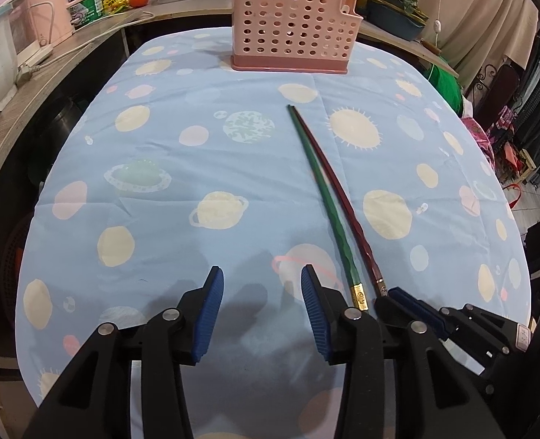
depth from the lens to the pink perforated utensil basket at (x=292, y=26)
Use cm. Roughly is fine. about 22 cm
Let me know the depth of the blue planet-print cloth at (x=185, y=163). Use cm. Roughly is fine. about 19 cm
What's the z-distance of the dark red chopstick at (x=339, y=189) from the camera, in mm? about 190 mm
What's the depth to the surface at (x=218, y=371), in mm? about 121 mm
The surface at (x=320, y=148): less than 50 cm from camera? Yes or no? yes
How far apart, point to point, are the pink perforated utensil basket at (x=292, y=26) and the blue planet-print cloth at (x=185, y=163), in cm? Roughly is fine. about 23 cm
